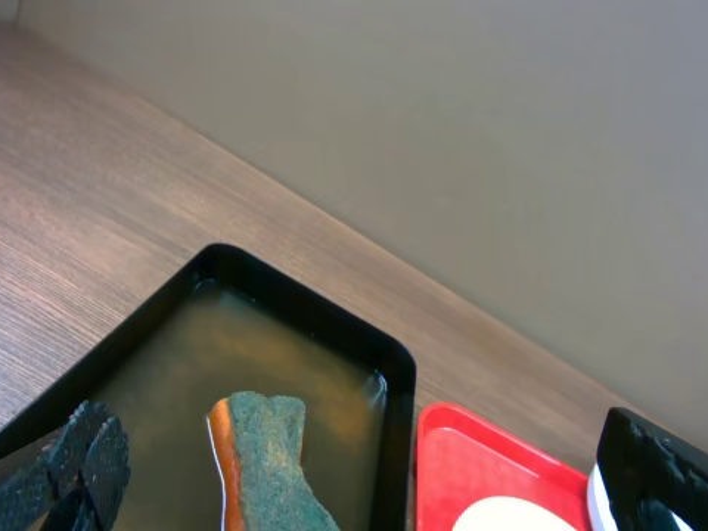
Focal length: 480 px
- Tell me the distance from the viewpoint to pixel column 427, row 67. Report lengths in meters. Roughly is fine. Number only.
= 0.54
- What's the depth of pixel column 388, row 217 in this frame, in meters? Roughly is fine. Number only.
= 0.62
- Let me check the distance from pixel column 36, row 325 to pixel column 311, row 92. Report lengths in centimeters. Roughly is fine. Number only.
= 40
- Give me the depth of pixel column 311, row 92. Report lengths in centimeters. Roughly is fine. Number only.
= 57
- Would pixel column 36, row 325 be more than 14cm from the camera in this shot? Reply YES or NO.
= YES
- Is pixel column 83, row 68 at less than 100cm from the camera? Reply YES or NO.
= YES
